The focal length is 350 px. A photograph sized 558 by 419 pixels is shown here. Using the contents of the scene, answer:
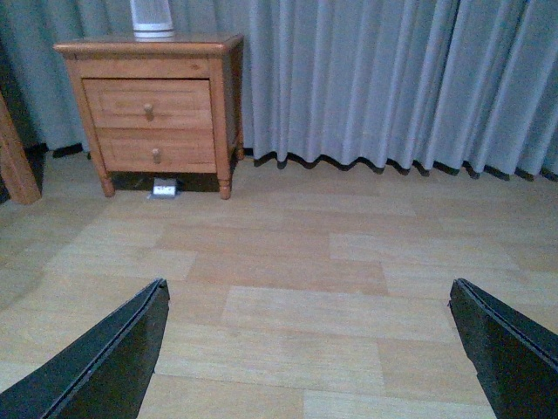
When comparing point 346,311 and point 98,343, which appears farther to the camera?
point 346,311

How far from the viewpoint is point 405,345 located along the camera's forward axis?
730mm

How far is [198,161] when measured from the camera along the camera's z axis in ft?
3.72

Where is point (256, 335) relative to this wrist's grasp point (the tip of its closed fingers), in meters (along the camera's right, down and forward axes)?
(-0.056, 0.240, 0.648)

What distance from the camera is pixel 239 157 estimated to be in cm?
149.7

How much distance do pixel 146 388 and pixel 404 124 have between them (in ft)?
4.49

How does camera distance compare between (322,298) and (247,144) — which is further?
(247,144)

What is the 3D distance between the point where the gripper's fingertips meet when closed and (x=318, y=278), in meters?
0.83

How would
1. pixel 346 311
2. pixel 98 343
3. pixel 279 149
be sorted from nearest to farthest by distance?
pixel 98 343 < pixel 346 311 < pixel 279 149

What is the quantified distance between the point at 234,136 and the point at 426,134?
72.5 cm

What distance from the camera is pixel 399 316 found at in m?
0.80

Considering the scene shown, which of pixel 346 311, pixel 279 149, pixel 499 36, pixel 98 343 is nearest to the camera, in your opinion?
pixel 98 343

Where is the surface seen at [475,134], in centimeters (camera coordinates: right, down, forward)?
(74.2, -29.8, 130.2)

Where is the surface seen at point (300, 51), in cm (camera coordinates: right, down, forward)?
(7.3, -56.0, 119.7)

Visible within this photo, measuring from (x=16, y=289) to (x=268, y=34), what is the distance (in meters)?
1.06

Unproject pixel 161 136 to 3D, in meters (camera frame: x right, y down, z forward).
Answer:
(-0.370, -0.242, 1.090)

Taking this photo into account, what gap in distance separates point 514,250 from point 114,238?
1186mm

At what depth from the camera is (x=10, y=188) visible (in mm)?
1185

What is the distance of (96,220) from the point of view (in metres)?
1.12

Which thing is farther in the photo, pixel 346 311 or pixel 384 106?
pixel 384 106

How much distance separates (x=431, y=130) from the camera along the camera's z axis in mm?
1292

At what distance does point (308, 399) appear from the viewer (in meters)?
0.63

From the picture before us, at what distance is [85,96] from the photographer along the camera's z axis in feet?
3.39

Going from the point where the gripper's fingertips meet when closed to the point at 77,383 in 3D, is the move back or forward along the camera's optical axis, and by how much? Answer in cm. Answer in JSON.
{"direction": "back", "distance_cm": 3.7}

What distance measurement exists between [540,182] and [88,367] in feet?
5.48

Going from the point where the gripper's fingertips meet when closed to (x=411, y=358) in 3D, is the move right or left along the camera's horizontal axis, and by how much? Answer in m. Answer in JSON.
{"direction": "right", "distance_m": 0.261}

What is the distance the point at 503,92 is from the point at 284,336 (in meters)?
1.10
